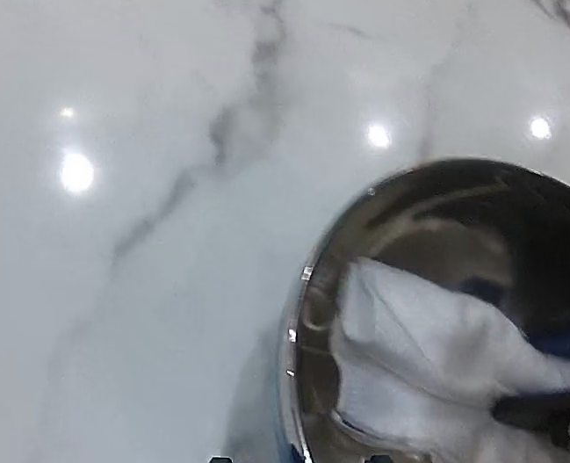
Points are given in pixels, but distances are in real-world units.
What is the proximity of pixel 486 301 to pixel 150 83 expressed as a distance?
153 millimetres

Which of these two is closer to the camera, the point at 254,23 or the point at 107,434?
the point at 107,434

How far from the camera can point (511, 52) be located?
0.323 m

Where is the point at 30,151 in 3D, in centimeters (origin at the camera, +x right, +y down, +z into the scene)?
(-9.3, -3.1, 22.8)

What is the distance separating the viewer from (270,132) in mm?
256

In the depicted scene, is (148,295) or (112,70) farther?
(112,70)

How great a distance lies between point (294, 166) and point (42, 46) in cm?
11.7

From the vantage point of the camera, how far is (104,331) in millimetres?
202

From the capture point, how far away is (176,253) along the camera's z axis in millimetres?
221

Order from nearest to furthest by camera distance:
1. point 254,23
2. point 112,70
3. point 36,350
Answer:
point 36,350
point 112,70
point 254,23

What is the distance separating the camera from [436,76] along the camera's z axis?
0.297m

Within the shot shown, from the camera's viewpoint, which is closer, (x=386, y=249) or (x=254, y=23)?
(x=386, y=249)

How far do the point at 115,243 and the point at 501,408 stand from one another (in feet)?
0.442

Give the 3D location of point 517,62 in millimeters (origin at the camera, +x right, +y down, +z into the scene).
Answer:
(120, -91, 320)

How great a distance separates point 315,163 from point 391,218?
78 millimetres

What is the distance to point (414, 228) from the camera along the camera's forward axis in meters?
0.187

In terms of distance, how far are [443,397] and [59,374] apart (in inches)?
4.58

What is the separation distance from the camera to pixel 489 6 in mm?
339

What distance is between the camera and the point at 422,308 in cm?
18.2

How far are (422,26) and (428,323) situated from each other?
0.186 m

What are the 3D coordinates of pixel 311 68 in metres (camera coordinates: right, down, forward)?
(0.011, -0.071, 0.279)

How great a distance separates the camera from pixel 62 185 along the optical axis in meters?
0.224

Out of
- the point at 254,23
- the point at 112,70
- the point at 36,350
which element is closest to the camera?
the point at 36,350
